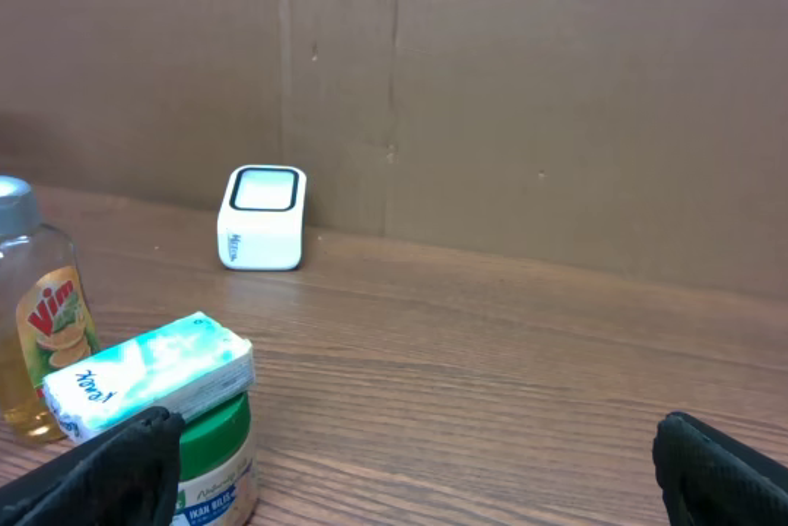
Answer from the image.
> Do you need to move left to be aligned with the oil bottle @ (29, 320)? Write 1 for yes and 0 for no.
1
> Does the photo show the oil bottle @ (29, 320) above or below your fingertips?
above
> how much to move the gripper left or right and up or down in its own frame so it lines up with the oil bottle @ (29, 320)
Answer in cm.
left 23.0 cm, down 7.2 cm
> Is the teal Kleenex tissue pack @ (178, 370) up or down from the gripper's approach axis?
down
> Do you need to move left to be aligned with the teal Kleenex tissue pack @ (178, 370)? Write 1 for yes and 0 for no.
1
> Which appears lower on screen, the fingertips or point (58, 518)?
point (58, 518)
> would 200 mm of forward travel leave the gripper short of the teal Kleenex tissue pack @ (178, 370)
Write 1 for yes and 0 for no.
0
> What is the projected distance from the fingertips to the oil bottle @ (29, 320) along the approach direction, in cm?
approx. 15.7 cm
